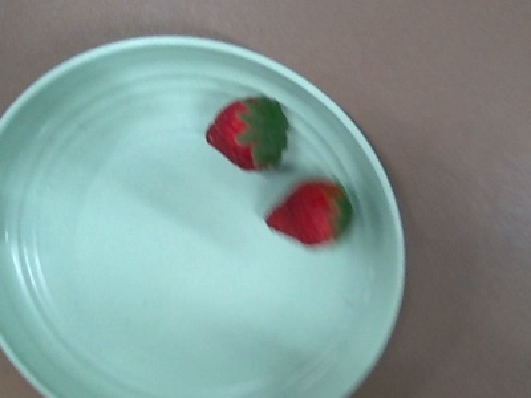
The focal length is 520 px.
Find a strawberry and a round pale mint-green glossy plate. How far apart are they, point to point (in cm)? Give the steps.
Strawberry: pixel (247, 132), depth: about 20.6 cm
Round pale mint-green glossy plate: pixel (138, 288), depth: about 25.6 cm
Difference in the image plane: about 8.8 cm
Depth difference = 25.6 - 20.6 = 5.0 cm
Straight-line distance = sqrt(difference in the image plane^2 + depth difference^2) = sqrt(8.8^2 + 5.0^2) = 10.1 cm
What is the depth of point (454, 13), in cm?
21.7
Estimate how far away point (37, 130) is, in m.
0.219
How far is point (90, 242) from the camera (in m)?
0.249
